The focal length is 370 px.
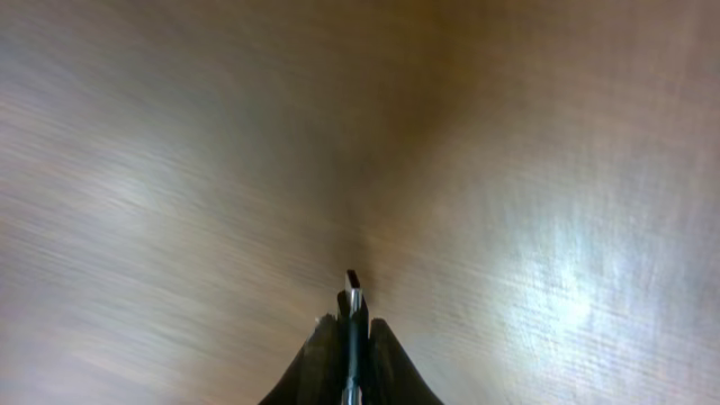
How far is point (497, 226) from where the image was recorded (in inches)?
3.29

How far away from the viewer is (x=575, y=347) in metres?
0.10

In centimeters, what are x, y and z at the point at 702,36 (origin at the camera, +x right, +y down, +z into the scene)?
(5.7, -2.7, 6.0)

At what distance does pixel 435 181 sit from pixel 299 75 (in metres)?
0.04

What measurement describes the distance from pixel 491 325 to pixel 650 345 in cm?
3.8

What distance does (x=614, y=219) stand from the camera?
7.7cm

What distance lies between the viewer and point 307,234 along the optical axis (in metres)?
0.10

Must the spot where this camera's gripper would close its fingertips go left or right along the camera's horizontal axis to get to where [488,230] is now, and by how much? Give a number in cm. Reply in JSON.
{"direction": "right", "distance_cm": 3.1}

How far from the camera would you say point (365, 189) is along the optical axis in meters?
0.09

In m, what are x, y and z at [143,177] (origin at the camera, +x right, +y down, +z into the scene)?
(-0.058, -0.007, 0.099)

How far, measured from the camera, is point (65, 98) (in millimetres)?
92

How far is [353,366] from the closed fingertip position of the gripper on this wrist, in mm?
11

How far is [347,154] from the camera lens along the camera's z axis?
0.08m

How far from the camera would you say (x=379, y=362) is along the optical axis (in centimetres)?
6.8

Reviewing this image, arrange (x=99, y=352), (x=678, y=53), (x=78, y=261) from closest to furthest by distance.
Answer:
(x=678, y=53)
(x=78, y=261)
(x=99, y=352)

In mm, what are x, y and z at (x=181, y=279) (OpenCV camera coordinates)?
(-55, 25, 115)

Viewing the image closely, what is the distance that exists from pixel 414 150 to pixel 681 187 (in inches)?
2.08

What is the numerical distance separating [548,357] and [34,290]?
17.7 centimetres

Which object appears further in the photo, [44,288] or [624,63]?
[44,288]

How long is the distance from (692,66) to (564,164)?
0.082 ft

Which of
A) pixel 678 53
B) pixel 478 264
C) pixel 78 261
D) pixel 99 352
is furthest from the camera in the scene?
pixel 99 352

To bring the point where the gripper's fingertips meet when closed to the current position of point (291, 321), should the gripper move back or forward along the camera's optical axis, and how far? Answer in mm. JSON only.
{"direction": "forward", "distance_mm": 18}

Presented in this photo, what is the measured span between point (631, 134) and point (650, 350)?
59mm

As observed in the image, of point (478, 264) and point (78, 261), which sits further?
point (78, 261)

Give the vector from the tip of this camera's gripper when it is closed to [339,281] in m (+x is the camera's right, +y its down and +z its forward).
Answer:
(-0.005, -0.013, 0.006)

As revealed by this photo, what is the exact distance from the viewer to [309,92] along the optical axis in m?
0.08

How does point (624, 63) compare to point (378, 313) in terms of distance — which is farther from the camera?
point (378, 313)
